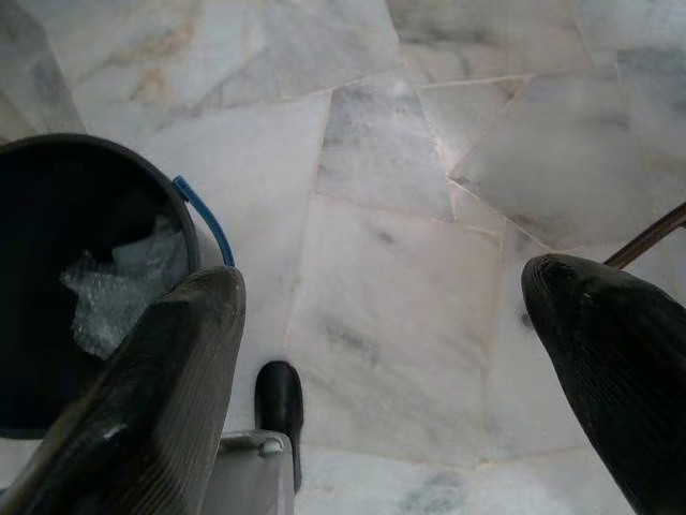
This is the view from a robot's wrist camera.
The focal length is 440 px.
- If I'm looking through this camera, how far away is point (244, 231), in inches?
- The camera is 27 in from point (244, 231).
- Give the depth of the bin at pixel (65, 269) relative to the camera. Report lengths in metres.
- Depth: 0.59 m.
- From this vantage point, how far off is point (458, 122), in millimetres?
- It's 732 mm away.
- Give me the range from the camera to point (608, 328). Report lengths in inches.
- 3 in or so.
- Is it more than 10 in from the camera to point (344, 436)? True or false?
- True.
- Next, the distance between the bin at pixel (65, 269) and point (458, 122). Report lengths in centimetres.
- 64 cm or so.
